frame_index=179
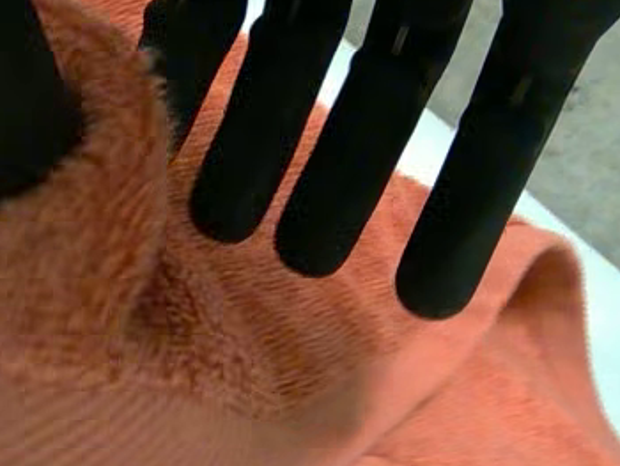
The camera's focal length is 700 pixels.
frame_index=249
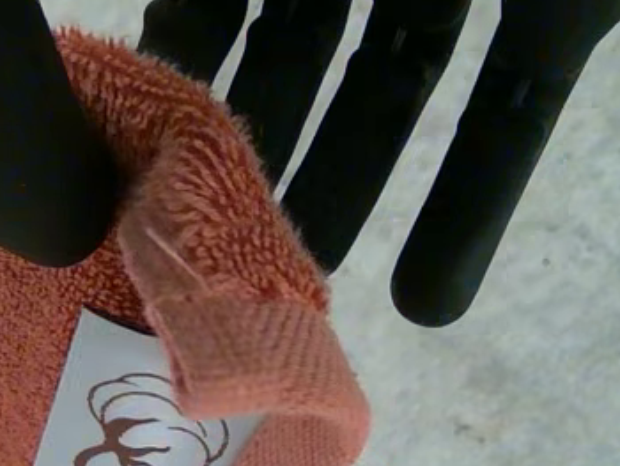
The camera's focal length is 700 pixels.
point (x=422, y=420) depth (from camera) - 65.1 centimeters
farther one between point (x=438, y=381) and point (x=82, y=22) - point (x=82, y=22)
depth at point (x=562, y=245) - 61.1 centimeters
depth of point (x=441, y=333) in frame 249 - 64.3 centimeters
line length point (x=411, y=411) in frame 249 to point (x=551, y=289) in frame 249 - 16.4 centimeters
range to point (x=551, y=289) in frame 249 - 61.5 centimeters
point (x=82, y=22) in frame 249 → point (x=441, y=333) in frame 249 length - 49.0 centimeters
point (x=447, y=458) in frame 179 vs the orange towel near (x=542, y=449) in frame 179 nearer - point (x=447, y=458) in frame 179
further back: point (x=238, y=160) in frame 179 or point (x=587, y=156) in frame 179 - point (x=587, y=156) in frame 179
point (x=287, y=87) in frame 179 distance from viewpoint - 13.4 centimeters
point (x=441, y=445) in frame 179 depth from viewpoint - 17.1 centimeters
